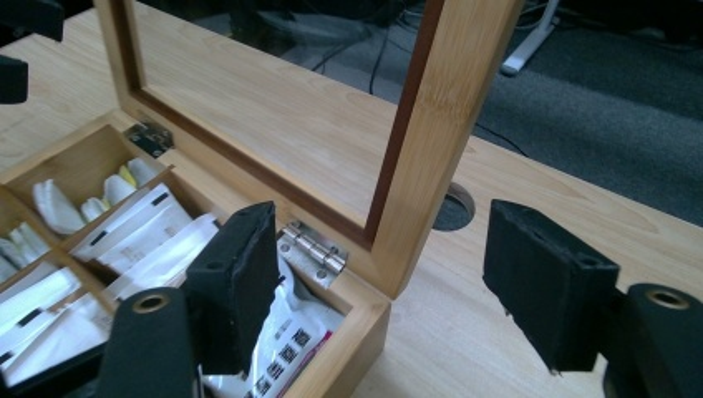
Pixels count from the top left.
(1) Which direction, left or right as seen by the camera, moves the white paper sachet at (60, 213) horizontally farther from the silver hinge at (309, 251)?
Solution: left
(2) Is there more horizontal room between the white paper sachet at (60, 213) and the left edge of the photo than between it and the right edge?
Solution: no
